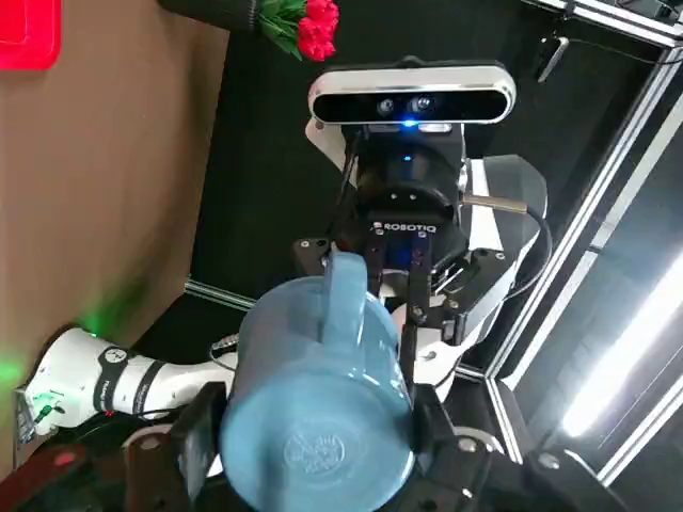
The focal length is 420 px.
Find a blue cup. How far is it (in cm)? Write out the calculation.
Location: (316, 426)
Opposite edges: (234, 382), (403, 382)
Span in the image = 403 - 234 = 169 px
Real span ≈ 5.3 cm
Distance = focal length * real span / span in the image = 420 * 5.3 / 169 = 13.2 cm
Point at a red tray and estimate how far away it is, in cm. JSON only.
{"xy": [29, 21], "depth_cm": 50.0}
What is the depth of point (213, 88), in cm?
117.0
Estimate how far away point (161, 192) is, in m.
1.052
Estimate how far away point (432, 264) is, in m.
0.231
